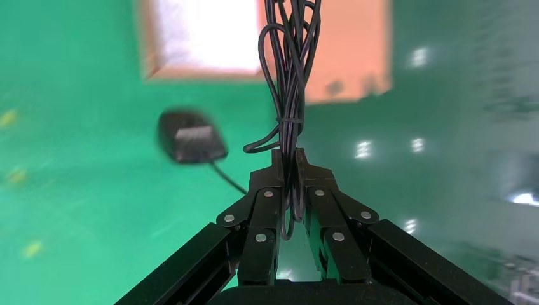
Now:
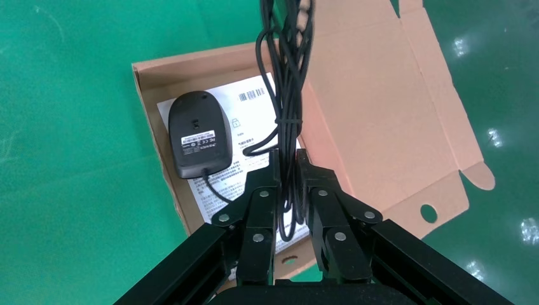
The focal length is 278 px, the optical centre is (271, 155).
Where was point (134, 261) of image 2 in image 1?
[81, 30]
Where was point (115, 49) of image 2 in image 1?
out of view
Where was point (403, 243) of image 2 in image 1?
on the gripper
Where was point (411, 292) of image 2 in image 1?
on the gripper
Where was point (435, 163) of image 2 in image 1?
[350, 61]
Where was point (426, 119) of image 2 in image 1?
[355, 25]
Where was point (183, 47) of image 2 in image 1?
out of view
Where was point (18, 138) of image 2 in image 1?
out of view
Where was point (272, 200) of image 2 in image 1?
on the gripper
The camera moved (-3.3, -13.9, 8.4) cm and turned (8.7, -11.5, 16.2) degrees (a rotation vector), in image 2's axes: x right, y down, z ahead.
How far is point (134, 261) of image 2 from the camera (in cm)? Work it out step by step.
In image 1: (81, 30)
Lens distortion: small
Corrected for the turn = (81, 30) rotated by (-8.7, 11.5, -16.2) degrees = (142, 129)
Disparity in y = 129 - 261 = -132 px
Pixels from centre = 129 - 155 = -26 px
Depth = (focal length * move down - pixels from centre * move ahead) / disparity = (278 * (-13.9) - (-26) * 8.4) / (-132) = (-3864.2 - (-218.4)) / (-132) = -3645.8 / (-132) = 27.6 cm
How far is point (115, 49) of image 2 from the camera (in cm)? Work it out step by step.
In image 1: out of view, so can't triangulate
Depth ~ 30.2 cm
